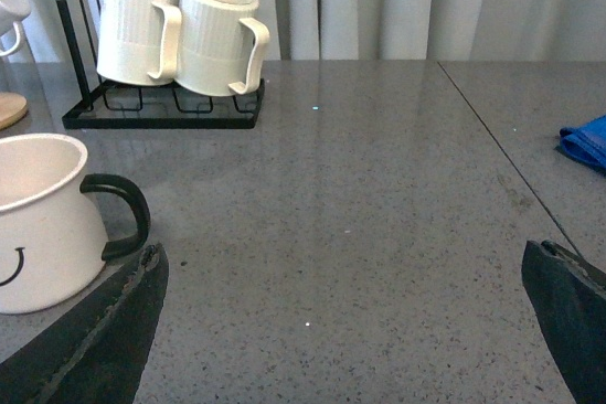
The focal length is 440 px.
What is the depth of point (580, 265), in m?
0.085
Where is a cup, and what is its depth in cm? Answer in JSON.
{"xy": [24, 234], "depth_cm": 24.4}
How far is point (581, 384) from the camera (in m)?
0.082
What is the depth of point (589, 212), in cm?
36.0
